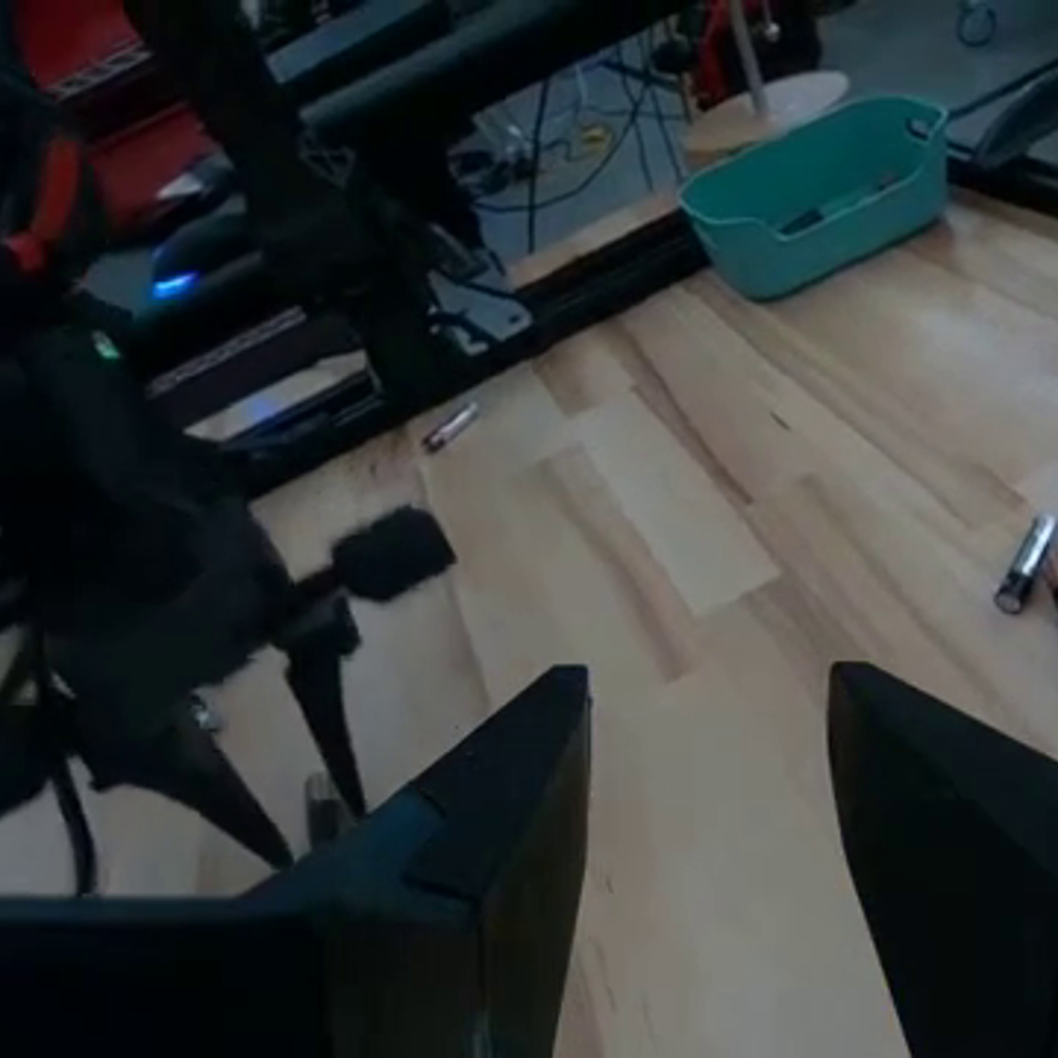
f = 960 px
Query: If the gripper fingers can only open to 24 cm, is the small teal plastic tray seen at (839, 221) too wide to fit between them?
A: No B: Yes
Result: A
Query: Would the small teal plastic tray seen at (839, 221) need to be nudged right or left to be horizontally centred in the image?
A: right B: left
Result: B
